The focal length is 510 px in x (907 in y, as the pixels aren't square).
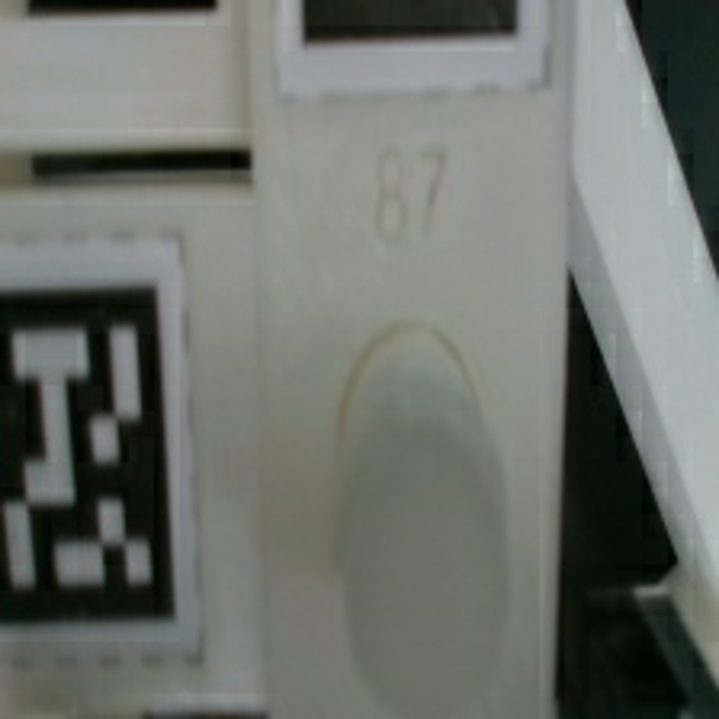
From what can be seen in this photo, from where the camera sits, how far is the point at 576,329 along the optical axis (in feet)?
0.504

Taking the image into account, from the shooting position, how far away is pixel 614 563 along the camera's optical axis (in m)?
0.164

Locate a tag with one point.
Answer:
(72, 450)

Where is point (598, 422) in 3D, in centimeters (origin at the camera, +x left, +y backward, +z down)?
(-7.2, -15.7, 1.2)

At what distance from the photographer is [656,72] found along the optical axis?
0.140m

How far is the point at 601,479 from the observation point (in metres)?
0.160

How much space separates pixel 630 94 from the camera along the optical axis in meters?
0.126

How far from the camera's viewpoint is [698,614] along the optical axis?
150mm

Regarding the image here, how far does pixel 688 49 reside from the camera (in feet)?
0.460

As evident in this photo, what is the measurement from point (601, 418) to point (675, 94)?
0.183ft

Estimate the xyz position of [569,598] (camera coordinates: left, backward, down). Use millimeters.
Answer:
(-67, -166, 45)

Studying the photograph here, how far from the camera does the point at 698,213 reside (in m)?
0.146

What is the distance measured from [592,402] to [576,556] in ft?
0.097
